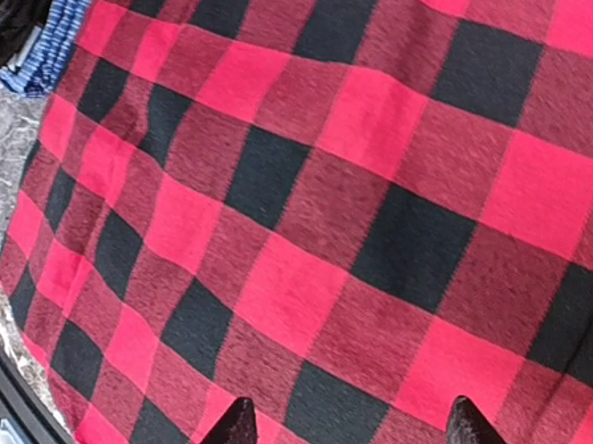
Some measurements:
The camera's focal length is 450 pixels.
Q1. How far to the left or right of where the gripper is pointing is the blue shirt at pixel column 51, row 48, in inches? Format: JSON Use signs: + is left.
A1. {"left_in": 9.1}

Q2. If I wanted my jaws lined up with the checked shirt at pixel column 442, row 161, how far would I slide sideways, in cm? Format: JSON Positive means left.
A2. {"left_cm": -3.6}

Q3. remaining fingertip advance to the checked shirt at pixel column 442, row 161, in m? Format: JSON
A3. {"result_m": 0.107}

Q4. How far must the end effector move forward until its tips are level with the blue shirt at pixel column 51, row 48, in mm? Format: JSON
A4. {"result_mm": 241}

